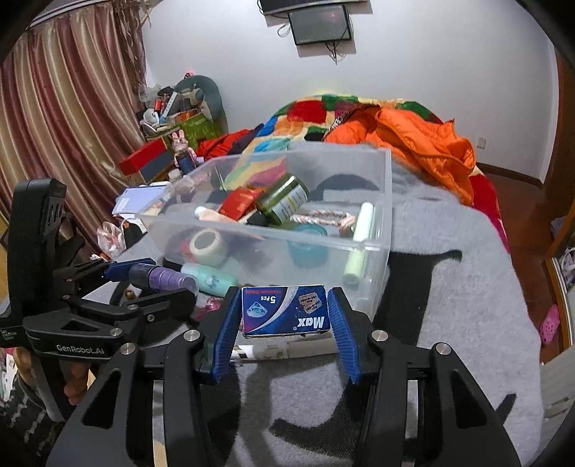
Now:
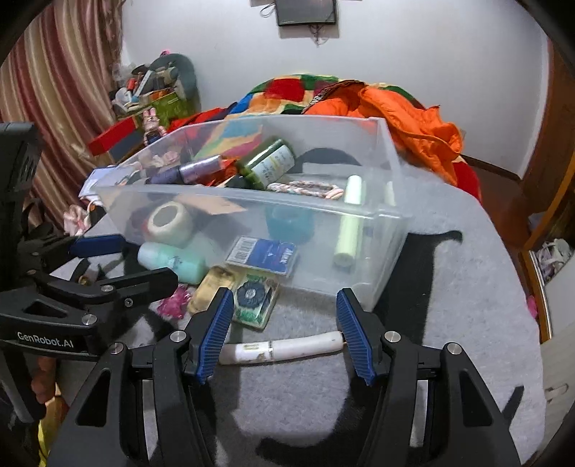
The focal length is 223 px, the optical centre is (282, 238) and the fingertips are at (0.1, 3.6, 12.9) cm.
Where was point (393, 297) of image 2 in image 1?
[392, 310]
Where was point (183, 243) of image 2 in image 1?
[219, 265]
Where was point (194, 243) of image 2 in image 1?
[228, 265]
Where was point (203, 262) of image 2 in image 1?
[236, 281]
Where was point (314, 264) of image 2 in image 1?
[328, 282]
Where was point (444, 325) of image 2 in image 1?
[438, 335]
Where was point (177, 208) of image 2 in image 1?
[214, 234]
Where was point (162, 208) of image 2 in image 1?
[201, 233]
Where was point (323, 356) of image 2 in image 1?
[330, 355]
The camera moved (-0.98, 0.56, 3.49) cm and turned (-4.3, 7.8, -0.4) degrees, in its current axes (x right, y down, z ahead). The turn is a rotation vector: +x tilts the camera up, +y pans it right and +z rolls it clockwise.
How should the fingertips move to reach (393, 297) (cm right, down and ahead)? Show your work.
Match in image 1: (392, 310)
Lens distortion: too large to triangulate
Estimated depth ≈ 13.2 cm
Right of the camera ≈ 7.4 cm
Down from the camera ≈ 3.9 cm
Offset = (right, down, depth) − fingertips = (7.4, 3.9, 13.2) − (0.1, 3.6, 12.9) = (7.3, 0.3, 0.3) cm
Between the fingers? no
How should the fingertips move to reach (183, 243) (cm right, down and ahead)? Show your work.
Match in image 1: (219, 265)
Lens distortion: small
Corrected for the turn = (219, 265) rotated by (4.3, -7.8, 0.4) degrees = (185, 248)
Disparity in y = 248 − 243 = 5 px, too small to triangulate
Estimated depth ≈ 15.4 cm
Right of the camera ≈ -7.4 cm
Down from the camera ≈ 0.4 cm
Offset = (right, down, depth) − fingertips = (-7.4, 0.4, 15.4) − (0.1, 3.6, 12.9) = (-7.5, -3.2, 2.5) cm
Between the fingers? no
